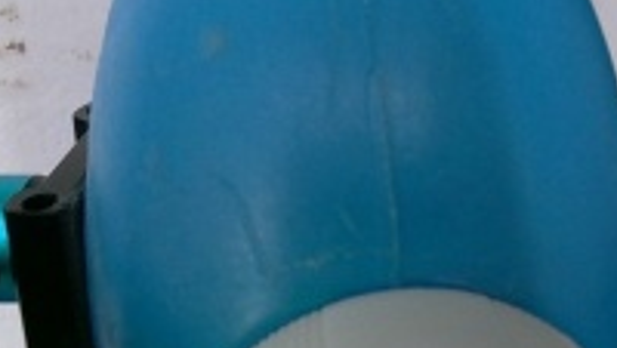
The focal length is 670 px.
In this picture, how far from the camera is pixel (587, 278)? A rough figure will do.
7 centimeters
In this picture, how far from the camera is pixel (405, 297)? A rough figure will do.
6 centimeters
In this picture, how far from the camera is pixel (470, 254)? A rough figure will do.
7 centimeters
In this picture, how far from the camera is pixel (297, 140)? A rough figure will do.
7 centimeters
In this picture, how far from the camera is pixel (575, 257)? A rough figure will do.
7 centimeters
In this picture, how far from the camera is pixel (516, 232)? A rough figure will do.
7 centimeters
